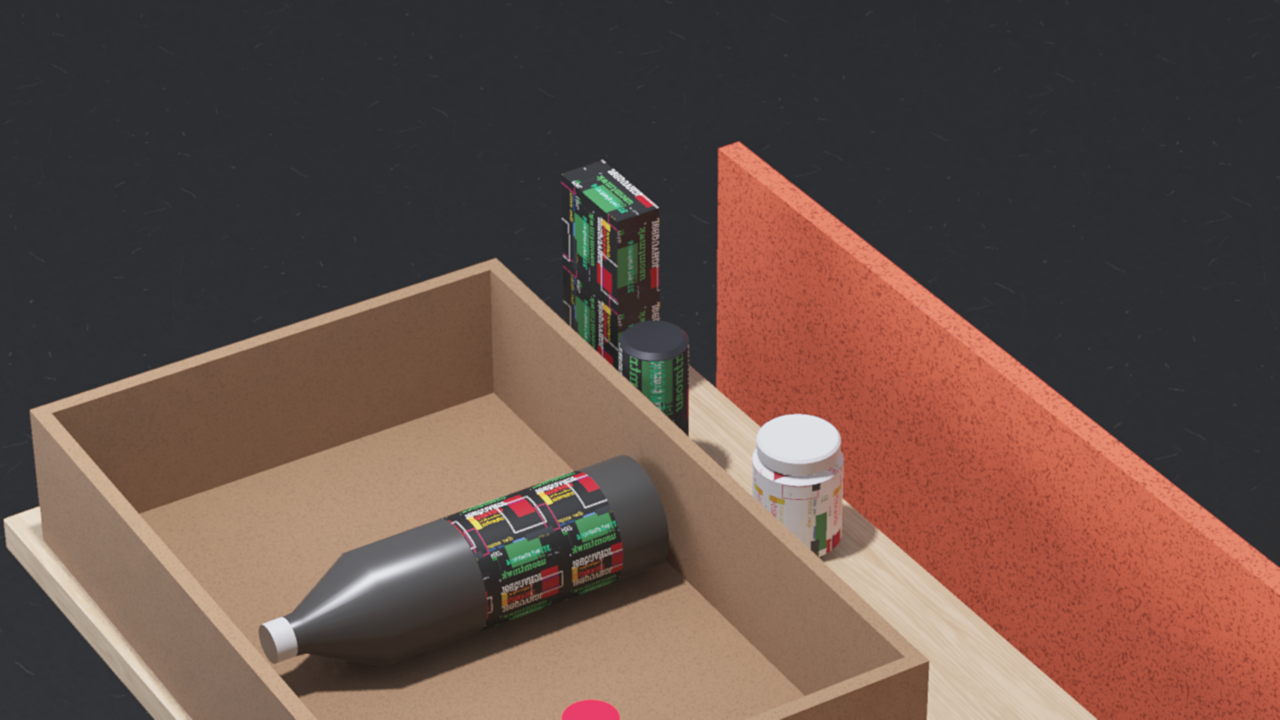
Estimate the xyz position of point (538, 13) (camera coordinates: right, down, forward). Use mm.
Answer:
(-125, -428, 5245)

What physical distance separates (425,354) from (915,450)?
0.396 metres

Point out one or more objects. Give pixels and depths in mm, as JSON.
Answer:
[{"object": "bottle", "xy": [479, 568], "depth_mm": 3076}, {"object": "jar", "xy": [801, 478], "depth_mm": 3162}]

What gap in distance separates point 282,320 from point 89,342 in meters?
0.212

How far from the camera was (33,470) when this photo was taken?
174.95 inches

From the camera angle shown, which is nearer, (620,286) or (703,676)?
(703,676)

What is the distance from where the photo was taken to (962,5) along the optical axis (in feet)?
17.251

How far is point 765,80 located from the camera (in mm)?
5107

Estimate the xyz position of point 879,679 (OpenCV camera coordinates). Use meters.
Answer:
(0.163, 0.218, 2.896)

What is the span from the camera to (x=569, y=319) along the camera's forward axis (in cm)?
337.7

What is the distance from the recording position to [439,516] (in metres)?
3.252

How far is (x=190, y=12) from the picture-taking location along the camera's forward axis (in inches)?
206.69

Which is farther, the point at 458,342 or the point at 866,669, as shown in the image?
the point at 458,342

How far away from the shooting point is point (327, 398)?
3300mm

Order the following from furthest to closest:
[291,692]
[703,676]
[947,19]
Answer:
1. [947,19]
2. [703,676]
3. [291,692]

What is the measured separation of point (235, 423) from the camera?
3263mm

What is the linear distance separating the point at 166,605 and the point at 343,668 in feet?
0.488

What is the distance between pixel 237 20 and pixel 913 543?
2.031 meters
